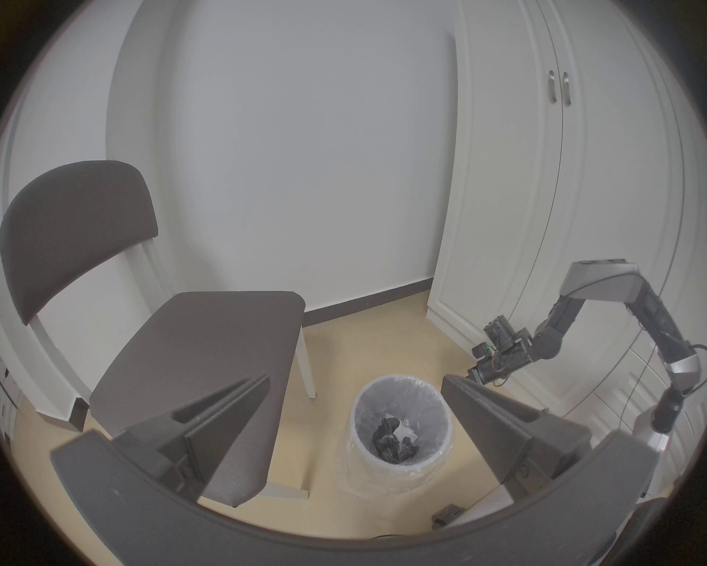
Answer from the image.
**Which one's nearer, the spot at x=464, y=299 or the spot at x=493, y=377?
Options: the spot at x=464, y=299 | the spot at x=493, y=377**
the spot at x=493, y=377

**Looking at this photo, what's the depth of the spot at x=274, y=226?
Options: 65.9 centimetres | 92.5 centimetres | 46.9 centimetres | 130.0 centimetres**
65.9 centimetres

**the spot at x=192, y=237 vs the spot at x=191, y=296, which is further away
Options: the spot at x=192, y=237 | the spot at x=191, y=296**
the spot at x=192, y=237

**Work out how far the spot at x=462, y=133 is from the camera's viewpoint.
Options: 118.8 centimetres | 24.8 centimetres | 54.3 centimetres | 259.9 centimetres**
54.3 centimetres

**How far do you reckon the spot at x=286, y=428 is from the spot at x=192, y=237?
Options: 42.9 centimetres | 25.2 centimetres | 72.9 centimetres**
72.9 centimetres

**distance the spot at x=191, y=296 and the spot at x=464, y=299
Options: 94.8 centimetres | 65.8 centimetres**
94.8 centimetres

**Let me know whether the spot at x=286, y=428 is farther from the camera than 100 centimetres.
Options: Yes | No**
No

